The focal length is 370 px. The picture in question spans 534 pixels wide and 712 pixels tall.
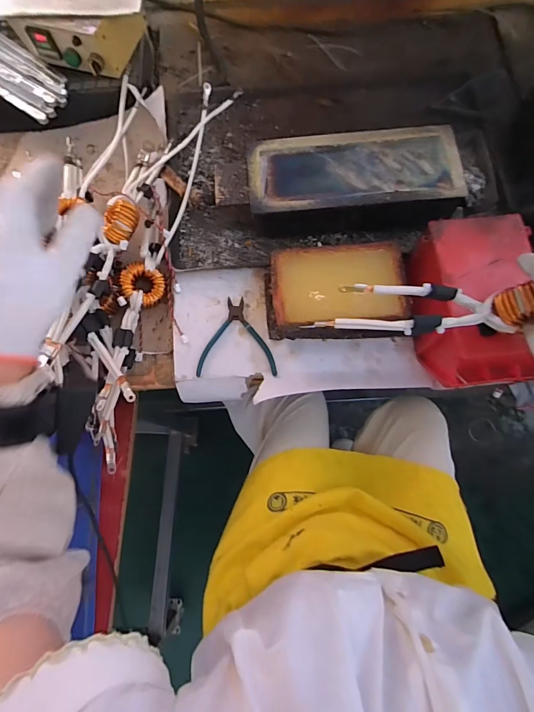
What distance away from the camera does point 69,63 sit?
2.323 ft

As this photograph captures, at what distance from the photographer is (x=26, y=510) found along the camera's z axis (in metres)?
0.295

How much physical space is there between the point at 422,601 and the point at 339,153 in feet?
2.021

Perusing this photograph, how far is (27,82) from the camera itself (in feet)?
2.313

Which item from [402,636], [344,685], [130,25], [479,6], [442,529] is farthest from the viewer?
[479,6]

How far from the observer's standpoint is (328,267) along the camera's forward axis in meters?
0.579

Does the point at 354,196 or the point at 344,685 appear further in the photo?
the point at 354,196

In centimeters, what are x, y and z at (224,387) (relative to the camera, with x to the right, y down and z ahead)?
(-6.9, 5.2, 60.6)

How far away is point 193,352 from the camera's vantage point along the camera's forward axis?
24.07 inches

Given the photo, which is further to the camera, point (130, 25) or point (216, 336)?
point (130, 25)

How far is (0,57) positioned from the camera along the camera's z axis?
720 mm

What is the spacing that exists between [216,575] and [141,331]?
40.6cm

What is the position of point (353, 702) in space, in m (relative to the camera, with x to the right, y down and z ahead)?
(0.045, 0.178, 0.190)

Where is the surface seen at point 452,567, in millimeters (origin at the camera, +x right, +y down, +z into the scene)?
(244, 279, 487)

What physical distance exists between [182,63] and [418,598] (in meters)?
1.020

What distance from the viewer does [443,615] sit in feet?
0.889

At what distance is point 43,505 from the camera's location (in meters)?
0.308

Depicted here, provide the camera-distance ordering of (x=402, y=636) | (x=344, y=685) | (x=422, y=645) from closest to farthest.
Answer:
1. (x=344, y=685)
2. (x=422, y=645)
3. (x=402, y=636)

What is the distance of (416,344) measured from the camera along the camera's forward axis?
1.953 ft

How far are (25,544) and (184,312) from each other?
0.412m

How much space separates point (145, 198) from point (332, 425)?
1002 millimetres

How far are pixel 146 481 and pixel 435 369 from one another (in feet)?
3.170
